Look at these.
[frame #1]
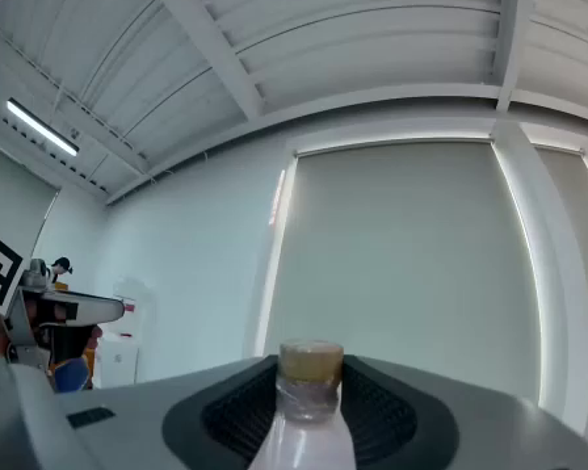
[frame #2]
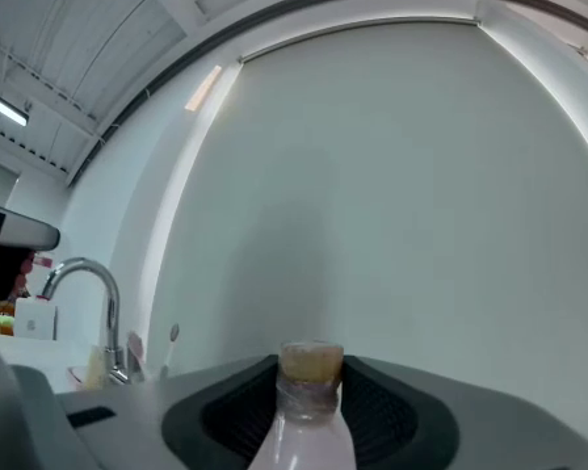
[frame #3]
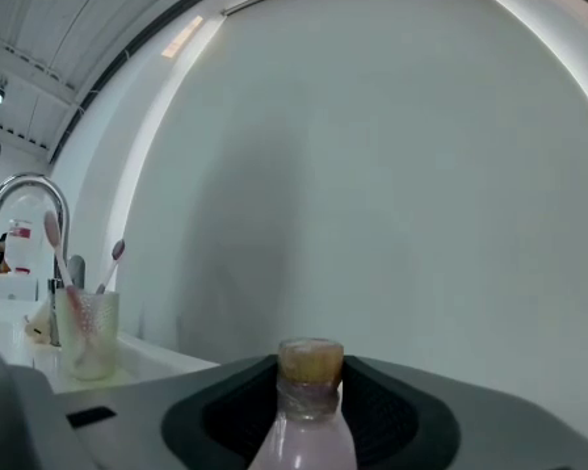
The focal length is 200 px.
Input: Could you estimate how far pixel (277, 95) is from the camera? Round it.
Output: Roughly 44 centimeters.
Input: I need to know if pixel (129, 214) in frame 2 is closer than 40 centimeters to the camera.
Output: No.
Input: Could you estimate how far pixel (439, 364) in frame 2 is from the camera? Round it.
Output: Roughly 25 centimeters.
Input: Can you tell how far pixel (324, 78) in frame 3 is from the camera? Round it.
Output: Roughly 41 centimeters.
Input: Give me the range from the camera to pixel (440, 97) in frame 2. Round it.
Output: Roughly 45 centimeters.
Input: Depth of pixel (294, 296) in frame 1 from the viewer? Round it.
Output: Roughly 112 centimeters.
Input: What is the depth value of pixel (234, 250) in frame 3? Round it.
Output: Roughly 35 centimeters.
